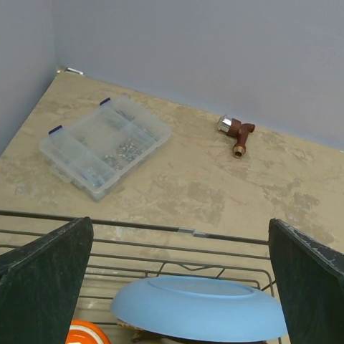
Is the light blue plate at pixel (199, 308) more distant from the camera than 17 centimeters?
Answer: Yes
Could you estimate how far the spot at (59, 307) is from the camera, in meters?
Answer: 0.112
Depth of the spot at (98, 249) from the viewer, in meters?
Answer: 0.473
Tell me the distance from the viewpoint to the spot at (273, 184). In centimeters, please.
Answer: 62.5
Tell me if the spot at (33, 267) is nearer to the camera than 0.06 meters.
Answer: No
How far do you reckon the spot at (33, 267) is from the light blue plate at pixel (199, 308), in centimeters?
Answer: 21.1
